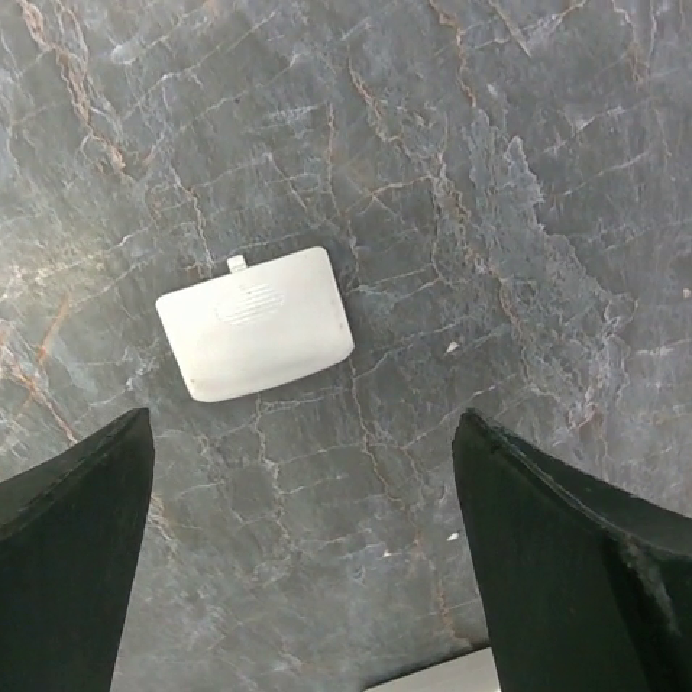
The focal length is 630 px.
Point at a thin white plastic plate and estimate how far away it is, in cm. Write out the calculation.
Pixel: (255, 325)
Edge pixels: (173, 353), (341, 301)
Apparent span = sqrt((341 - 173)^2 + (353 - 301)^2) = 176 px
True span: about 4.8 cm
Depth = focal length * true span / apparent span = 630 * 4.8 / 176 = 17.2 cm
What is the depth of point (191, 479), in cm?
19.6
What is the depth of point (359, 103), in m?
0.161
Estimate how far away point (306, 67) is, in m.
0.156
